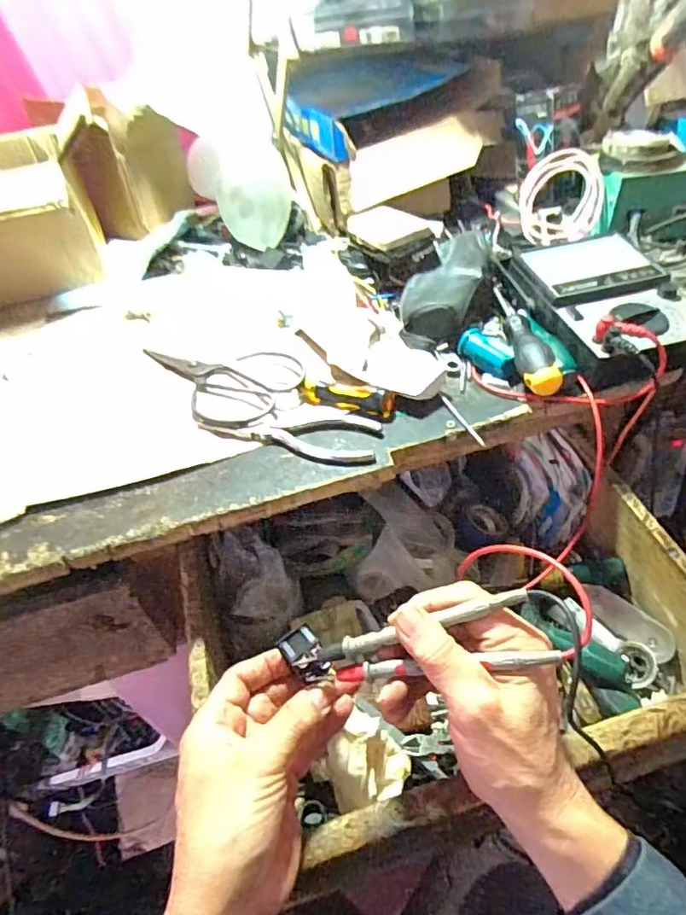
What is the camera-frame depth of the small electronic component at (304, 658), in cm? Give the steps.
Opposite edges: (291, 630), (320, 682)
Real size across the line of sight ≈ 3.8 cm
Size in the image = √((320 - 291)² + (682 - 630)²) = 60 px
Focal length ≈ 540 px
Distance = focal length × real size / size in the image = 540 × 3.8 / 60 = 34.2 cm
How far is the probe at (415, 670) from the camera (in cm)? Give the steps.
Opposite edges: (336, 674), (563, 657)
Real size across the line of sight ≈ 12.9 cm
Size in the image = √((563 - 336)² + (674 - 657)²) = 228 px
Distance = focal length × real size / size in the image = 540 × 12.9 / 228 = 30.6 cm
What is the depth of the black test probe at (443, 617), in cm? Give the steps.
Opposite edges: (319, 658), (527, 598)
Real size across the line of sight ≈ 12.6 cm
Size in the image = √((527 - 319)² + (658 - 598)²) = 216 px
Distance = focal length × real size / size in the image = 540 × 12.6 / 216 = 31.5 cm
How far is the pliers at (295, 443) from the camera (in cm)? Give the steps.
Opposite edges: (200, 428), (379, 431)
Real size across the line of sight ≈ 14.7 cm
Size in the image = √((379 - 200)² + (431 - 428)²) = 179 px
Distance = focal length × real size / size in the image = 540 × 14.7 / 179 = 44.3 cm
